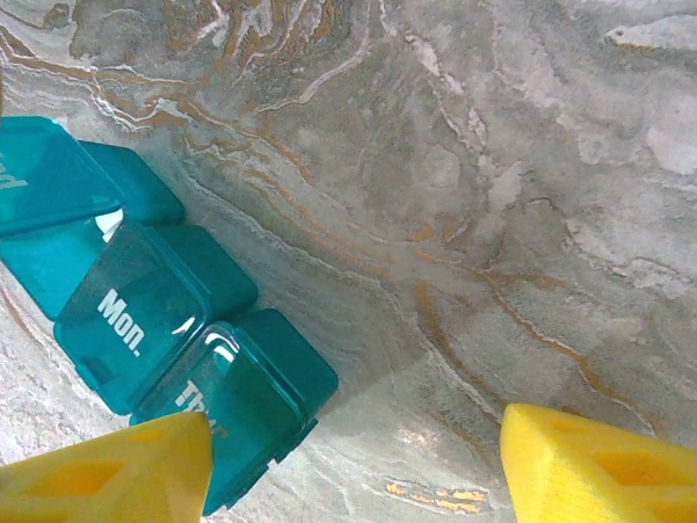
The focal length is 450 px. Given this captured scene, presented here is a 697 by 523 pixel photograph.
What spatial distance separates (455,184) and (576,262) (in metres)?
0.029

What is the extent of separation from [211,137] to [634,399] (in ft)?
0.364

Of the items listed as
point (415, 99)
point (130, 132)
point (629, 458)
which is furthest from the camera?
point (130, 132)

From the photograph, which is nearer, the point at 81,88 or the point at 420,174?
the point at 420,174

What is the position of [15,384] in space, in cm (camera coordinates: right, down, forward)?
(-10.9, 4.0, 14.8)

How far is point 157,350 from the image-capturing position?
97 millimetres

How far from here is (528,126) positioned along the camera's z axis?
0.293ft

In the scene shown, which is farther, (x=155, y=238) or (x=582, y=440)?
(x=155, y=238)

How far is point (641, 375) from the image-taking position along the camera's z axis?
0.088 meters

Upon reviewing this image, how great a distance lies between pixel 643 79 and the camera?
0.269 feet

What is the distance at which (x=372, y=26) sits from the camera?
0.097 metres

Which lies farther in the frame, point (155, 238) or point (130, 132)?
point (130, 132)

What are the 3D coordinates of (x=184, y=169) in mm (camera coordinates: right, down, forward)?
(-42, -24, 117)

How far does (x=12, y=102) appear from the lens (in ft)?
0.441

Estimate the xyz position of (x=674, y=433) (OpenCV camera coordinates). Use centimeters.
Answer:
(6.3, 3.3, 8.7)

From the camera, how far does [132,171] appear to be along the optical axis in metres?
0.111

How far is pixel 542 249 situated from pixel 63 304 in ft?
0.351

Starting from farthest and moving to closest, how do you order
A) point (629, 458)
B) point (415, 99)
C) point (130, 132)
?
1. point (130, 132)
2. point (415, 99)
3. point (629, 458)

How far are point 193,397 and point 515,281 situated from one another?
7.2 cm

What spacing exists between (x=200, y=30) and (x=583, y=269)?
10.4 centimetres

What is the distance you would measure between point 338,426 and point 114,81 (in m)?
0.108

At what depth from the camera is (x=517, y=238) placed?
0.092 meters

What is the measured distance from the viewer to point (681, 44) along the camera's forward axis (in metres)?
0.080
